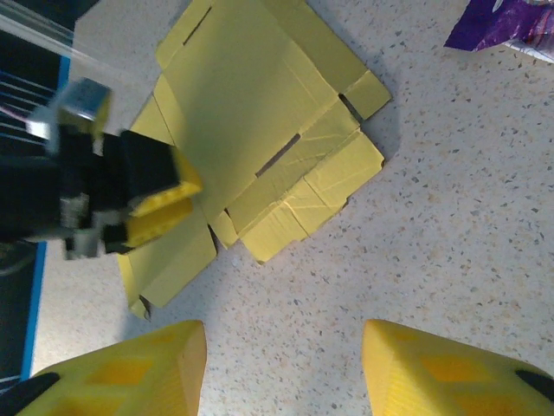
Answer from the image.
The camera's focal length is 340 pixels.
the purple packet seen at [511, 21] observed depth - 17.6 centimetres.
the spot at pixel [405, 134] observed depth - 22.3 centimetres.
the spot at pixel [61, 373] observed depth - 6.4 centimetres.
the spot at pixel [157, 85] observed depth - 39.6 centimetres.
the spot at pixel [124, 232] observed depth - 26.1 centimetres.
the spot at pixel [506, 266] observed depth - 18.0 centimetres.
